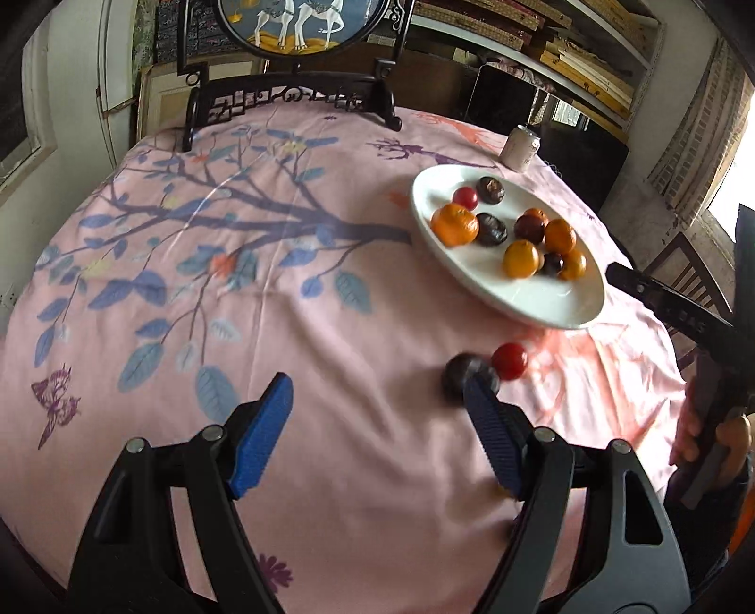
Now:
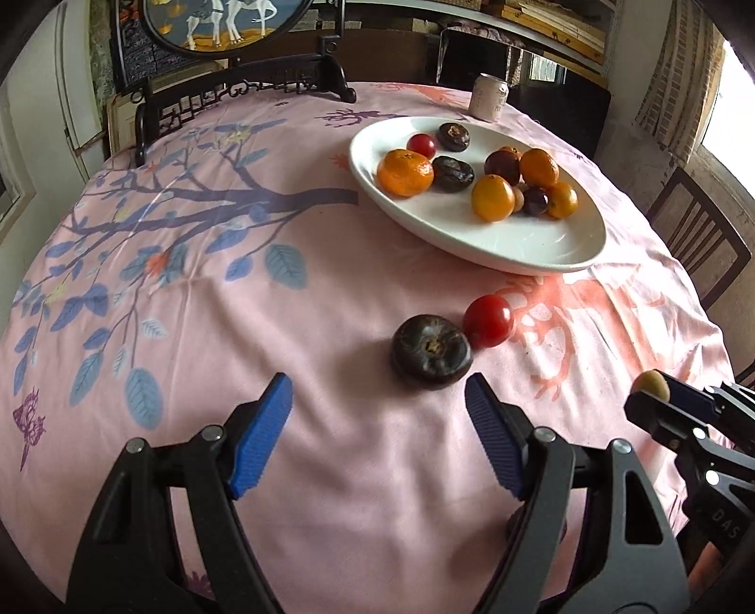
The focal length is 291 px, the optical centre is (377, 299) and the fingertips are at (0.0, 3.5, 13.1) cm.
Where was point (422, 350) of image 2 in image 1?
[466, 379]
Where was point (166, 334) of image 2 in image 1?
[240, 338]
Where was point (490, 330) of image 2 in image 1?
[510, 369]
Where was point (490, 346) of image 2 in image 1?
[508, 381]
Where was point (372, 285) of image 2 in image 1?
[425, 320]
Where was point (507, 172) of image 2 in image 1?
[533, 234]
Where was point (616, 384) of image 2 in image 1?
[594, 421]
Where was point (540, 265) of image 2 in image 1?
[551, 322]
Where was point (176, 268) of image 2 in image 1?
[247, 276]
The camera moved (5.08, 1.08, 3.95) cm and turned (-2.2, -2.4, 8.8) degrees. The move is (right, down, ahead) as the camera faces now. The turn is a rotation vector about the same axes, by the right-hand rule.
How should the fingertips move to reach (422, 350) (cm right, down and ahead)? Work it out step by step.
In image 1: (466, 379)
Lens distortion: too large to triangulate
Depth by eye ≈ 13.5 cm
Right of the camera = (x − centre x) × depth ÷ focal length = (422 − 377) × 13.5 ÷ 291 = 2.1 cm
Down from the camera = (y − centre y) × depth ÷ focal length = (350 − 299) × 13.5 ÷ 291 = 2.4 cm
Offset = (right, down, depth) − fingertips = (2.1, 2.4, 13.5) − (0.0, 3.5, 13.1) = (2.1, -1.1, 0.4) cm
Is that point where the fingertips would close? maybe
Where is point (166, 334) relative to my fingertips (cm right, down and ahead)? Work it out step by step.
In image 1: (240, 338)
Lens distortion: too large to triangulate
Depth by eye ≈ 14.5 cm
Right of the camera ≈ -13.1 cm
Down from the camera ≈ 2.2 cm
Offset = (right, down, depth) − fingertips = (-13.1, 2.2, 14.5) − (0.0, 3.5, 13.1) = (-13.1, -1.3, 1.4) cm
Is that point where the fingertips would close? no
